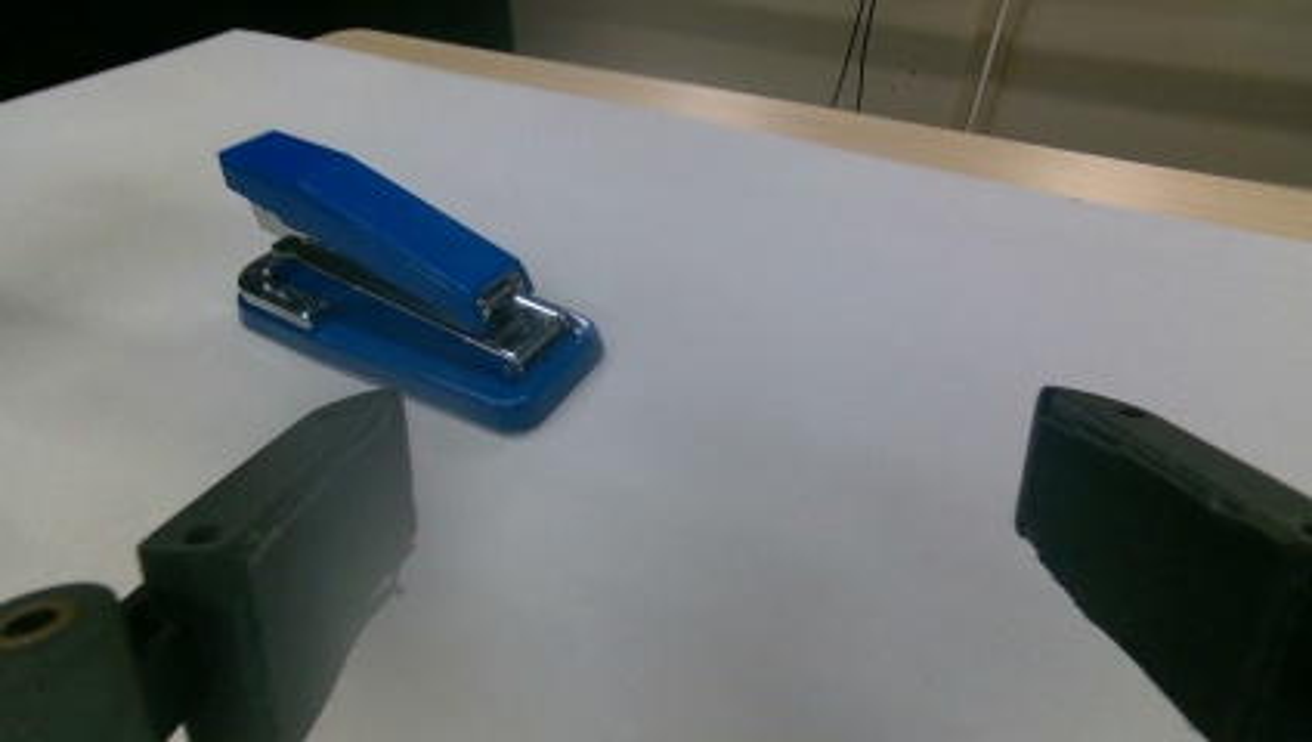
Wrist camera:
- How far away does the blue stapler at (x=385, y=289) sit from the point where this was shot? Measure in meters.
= 0.214
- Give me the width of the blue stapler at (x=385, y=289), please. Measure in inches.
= 2.3
